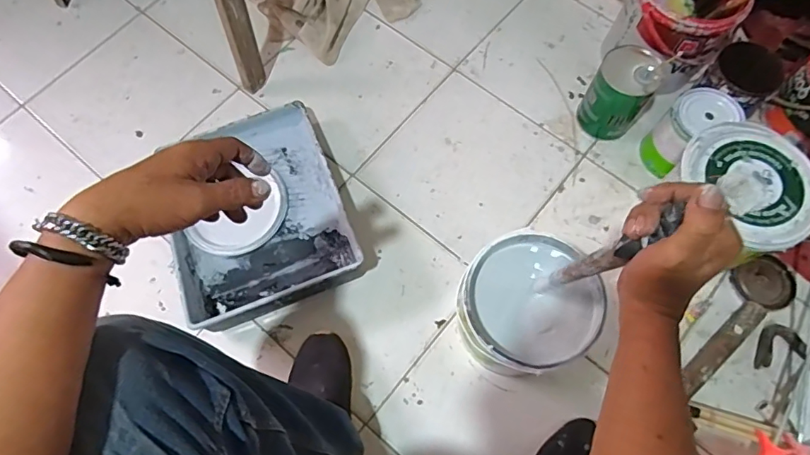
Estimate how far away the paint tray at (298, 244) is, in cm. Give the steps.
Edges: (213, 130), (281, 308)
True size ≈ 32.9 cm
Apparent size = √((281 − 213)² + (308 − 130)²) = 191 px
Focal length ≈ 500 px
Depth = focal length × true size / apparent size = 500 × 32.9 / 191 = 86.1 cm
